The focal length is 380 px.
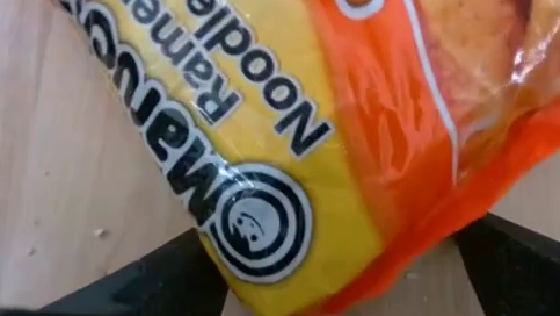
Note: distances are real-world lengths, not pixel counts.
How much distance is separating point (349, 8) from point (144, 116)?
0.152ft

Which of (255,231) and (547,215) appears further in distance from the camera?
(547,215)

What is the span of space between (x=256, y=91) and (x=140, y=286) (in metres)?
0.041

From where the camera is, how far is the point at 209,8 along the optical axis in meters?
0.077

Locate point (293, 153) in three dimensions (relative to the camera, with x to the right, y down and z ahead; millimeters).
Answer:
(3, -1, 72)

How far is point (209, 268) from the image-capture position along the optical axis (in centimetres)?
8.3

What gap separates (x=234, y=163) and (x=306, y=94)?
0.019 metres

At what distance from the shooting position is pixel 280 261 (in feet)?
0.239

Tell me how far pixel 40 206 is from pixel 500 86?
0.395ft

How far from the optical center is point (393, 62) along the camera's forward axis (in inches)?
2.86

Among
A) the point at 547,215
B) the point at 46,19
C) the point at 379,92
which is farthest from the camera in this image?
the point at 46,19

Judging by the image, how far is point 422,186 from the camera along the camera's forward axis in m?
0.071

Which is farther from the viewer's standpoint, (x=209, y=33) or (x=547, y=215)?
(x=547, y=215)

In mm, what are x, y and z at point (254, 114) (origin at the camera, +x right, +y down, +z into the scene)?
(-5, -8, 74)

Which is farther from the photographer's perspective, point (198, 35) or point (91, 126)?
point (91, 126)

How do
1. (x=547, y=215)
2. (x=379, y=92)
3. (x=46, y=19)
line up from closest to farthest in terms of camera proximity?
(x=379, y=92) < (x=547, y=215) < (x=46, y=19)

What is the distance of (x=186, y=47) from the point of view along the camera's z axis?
77 mm

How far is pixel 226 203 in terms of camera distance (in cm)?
7.4

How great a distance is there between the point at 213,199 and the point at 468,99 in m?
0.054

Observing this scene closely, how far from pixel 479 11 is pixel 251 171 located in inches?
2.24

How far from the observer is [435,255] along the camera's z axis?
0.324ft

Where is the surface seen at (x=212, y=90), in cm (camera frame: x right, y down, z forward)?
(-1.3, -1.3, 7.6)

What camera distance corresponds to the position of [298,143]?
0.238 feet
